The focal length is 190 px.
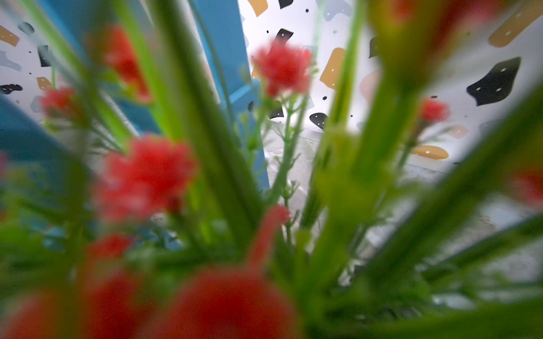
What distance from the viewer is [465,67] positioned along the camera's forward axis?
185 millimetres

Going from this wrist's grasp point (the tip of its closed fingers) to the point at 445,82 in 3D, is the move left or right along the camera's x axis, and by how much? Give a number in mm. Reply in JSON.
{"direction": "right", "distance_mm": 186}

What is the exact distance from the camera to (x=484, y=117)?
204 millimetres

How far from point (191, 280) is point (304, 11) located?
0.857 feet

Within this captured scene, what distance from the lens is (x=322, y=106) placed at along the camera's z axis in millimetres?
280

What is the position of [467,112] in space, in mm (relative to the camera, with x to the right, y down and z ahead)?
(219, -56, 208)

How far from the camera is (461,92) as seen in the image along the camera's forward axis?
19.9 cm

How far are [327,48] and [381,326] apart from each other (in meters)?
0.247

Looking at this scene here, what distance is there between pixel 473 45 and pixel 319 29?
144 mm

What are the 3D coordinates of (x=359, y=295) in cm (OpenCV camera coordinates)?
(2.7, 3.4, 5.5)

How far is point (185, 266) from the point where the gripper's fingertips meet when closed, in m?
0.055

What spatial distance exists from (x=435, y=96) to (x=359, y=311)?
251 mm

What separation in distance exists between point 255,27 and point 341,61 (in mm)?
119

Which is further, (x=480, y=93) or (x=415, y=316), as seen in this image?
(x=480, y=93)

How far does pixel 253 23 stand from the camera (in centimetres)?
24.7

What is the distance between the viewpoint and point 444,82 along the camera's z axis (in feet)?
0.654

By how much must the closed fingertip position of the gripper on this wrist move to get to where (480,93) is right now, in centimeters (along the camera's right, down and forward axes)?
(21.6, -12.1, 9.8)

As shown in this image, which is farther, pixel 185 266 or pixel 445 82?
pixel 445 82

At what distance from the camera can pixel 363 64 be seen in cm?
22.1

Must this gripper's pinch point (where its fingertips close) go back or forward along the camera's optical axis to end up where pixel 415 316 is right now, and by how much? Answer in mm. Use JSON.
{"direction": "back", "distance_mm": 40}

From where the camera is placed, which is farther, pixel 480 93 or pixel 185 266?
pixel 480 93

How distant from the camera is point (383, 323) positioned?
0.225ft

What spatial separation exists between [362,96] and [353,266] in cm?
24.0

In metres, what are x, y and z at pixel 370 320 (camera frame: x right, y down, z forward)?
(0.040, 0.056, 0.074)

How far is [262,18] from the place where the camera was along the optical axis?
238mm
